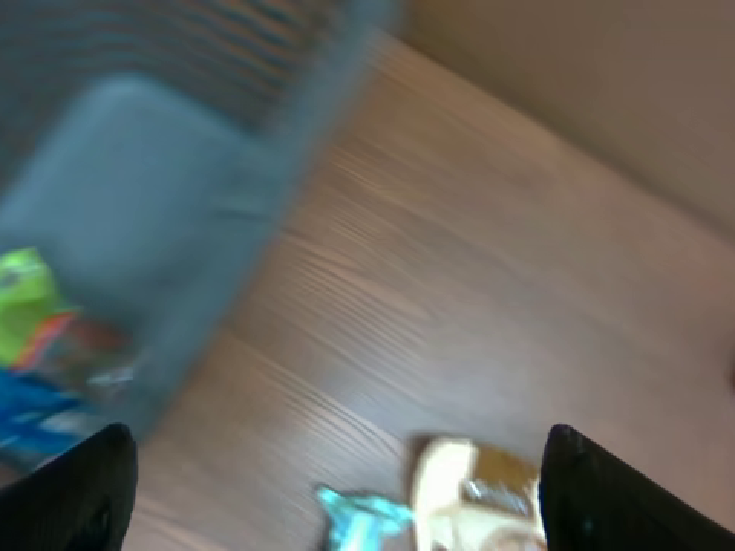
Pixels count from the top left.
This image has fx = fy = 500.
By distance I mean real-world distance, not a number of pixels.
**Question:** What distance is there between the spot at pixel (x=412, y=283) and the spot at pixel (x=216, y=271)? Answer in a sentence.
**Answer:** The Euclidean distance from the spot at pixel (x=412, y=283) to the spot at pixel (x=216, y=271) measures 7.7 inches.

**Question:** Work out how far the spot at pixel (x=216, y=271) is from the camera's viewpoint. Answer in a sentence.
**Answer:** The spot at pixel (x=216, y=271) has a depth from the camera of 17.7 inches.

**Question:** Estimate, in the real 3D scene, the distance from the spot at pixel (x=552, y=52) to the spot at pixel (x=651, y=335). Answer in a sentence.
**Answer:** The segment joining the spot at pixel (x=552, y=52) and the spot at pixel (x=651, y=335) has a length of 12.1 inches.

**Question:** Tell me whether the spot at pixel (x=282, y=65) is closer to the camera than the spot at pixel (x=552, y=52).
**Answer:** yes

